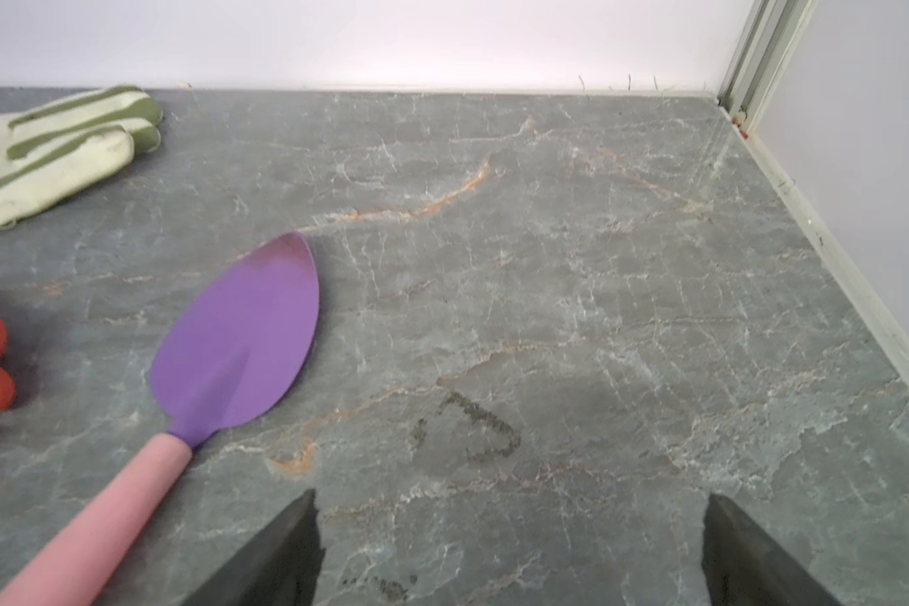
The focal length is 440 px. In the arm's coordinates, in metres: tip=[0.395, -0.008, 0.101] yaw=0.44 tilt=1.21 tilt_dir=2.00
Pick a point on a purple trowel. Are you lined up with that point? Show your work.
Purple trowel: at (233, 352)
Spot straight below the gripper: (499, 601)
Offset right in the image ~ -0.132 m
Offset up in the image ~ 0.094 m
Image right, in the arm's axes = (cos(yaw), sin(yaw)) = (cos(0.44), sin(0.44)) = (0.905, 0.426)
Image up, in the arm's axes = (-sin(yaw), cos(yaw)) = (-0.426, 0.905)
Move = offset right * image right + offset up * image up = -0.132 * (0.905, 0.426) + 0.094 * (-0.426, 0.905) = (-0.160, 0.029) m
Goal = tip + move = (0.395, -0.008) + (-0.160, 0.029) = (0.235, 0.021) m
Length of the move = sqrt((-0.160)**2 + 0.029**2) = 0.163 m
Lined up (within 0.02 m)? 0.163 >= 0.02, so no
